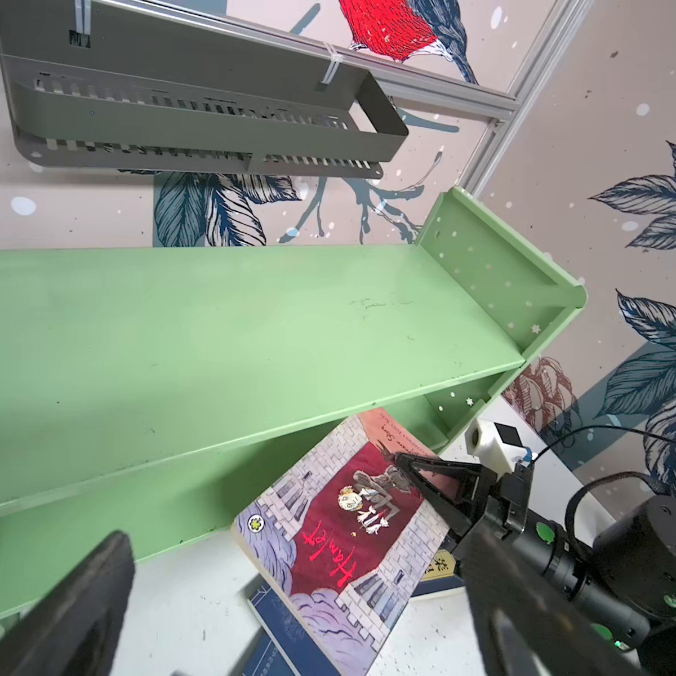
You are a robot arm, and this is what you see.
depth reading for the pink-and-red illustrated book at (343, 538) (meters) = 0.307
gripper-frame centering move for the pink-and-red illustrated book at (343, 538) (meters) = right 0.038 and down 0.192
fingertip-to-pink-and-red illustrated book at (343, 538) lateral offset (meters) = right 0.038
